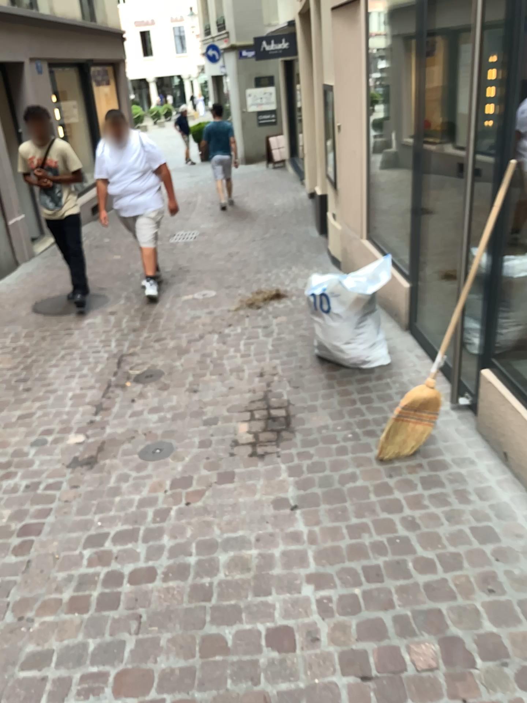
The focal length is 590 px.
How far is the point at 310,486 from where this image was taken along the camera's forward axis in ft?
8.44

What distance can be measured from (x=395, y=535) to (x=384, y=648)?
0.50 meters

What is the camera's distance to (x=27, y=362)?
13.9 ft

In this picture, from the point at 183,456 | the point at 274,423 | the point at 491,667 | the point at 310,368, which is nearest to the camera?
the point at 491,667

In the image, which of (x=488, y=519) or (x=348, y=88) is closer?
(x=488, y=519)

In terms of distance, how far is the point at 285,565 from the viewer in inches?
84.6

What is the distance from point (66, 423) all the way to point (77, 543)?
111 centimetres

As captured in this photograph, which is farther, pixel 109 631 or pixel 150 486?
pixel 150 486

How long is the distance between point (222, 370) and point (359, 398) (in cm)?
97

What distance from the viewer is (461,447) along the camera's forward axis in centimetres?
270

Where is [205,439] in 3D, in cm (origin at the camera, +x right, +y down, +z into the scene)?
(-29, 49, 304)

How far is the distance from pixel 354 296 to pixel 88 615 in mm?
2106

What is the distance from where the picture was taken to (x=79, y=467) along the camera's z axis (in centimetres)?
292

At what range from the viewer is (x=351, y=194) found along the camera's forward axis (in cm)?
483

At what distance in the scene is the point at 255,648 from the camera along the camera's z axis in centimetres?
184

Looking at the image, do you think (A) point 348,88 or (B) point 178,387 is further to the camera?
(A) point 348,88

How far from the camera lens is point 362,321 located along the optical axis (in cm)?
346

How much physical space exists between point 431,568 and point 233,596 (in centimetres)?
70

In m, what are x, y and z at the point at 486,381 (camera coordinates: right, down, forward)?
(1.04, 0.18, 2.74)

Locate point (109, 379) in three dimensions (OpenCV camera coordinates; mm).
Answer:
(-1001, 231, 3881)

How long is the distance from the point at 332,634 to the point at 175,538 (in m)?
0.76

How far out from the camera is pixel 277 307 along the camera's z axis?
15.6 feet

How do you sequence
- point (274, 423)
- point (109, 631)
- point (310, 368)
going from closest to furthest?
point (109, 631) → point (274, 423) → point (310, 368)
